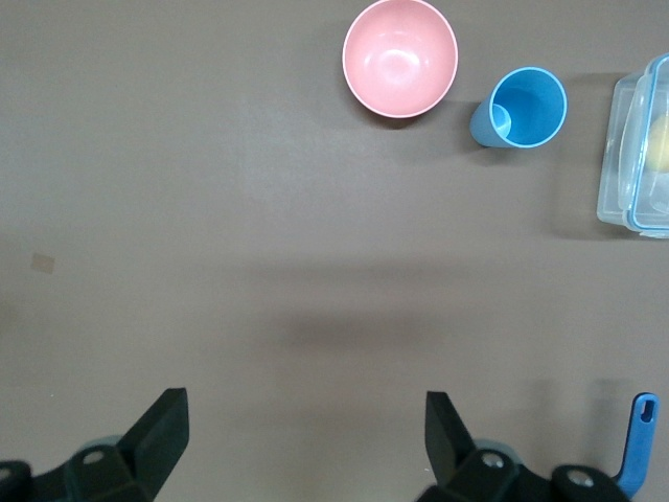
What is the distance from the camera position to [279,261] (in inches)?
21.77

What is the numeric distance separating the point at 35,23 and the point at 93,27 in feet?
0.239

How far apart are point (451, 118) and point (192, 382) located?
509 mm

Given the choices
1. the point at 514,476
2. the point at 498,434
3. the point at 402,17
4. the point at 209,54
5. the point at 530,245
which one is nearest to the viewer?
the point at 514,476

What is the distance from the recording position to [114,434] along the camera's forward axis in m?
0.587

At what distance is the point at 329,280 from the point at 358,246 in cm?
6.1

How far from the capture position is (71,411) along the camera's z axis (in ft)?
1.907

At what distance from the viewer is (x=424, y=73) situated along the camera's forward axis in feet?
1.643

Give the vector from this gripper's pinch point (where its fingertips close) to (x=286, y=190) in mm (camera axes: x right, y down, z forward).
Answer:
(-56, -142, 377)

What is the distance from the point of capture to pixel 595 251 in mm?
554

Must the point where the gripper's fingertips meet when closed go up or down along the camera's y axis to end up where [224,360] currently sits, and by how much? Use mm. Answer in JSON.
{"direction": "down", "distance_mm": 93}

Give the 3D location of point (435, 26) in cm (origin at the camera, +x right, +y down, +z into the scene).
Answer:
(11.5, -26.5, 47.1)

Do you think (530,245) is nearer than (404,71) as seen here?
No

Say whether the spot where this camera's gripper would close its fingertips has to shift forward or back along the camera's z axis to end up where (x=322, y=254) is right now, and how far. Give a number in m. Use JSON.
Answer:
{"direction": "forward", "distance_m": 0.388}

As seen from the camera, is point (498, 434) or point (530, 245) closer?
point (530, 245)

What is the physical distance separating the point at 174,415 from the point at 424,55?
1.621 feet

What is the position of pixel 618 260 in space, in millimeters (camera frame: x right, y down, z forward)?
(390, 11, 556)

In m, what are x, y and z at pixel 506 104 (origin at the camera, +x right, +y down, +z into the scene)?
(0.215, -0.189, 0.510)

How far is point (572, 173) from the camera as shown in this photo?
0.540 meters

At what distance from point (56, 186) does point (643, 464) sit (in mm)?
841

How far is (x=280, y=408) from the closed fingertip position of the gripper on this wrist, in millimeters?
455

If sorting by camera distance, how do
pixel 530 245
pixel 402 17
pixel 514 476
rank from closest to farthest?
pixel 514 476, pixel 402 17, pixel 530 245

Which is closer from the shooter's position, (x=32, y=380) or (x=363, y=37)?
(x=363, y=37)

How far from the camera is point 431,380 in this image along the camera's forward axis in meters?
0.577

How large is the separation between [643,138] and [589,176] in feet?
0.279

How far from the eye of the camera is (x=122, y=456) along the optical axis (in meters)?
0.111

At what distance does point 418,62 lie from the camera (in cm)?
50.1
